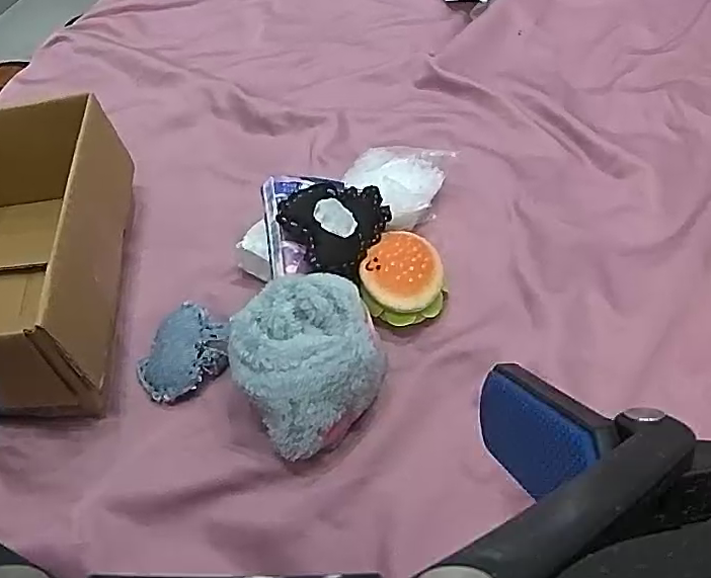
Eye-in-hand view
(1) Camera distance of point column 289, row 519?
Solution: ~0.379 m
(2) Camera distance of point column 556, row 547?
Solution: ~0.069 m
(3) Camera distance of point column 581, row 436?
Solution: ~0.102 m
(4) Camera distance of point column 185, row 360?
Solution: ~0.427 m
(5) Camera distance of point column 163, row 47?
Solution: ~0.637 m
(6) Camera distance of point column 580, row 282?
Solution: ~0.434 m
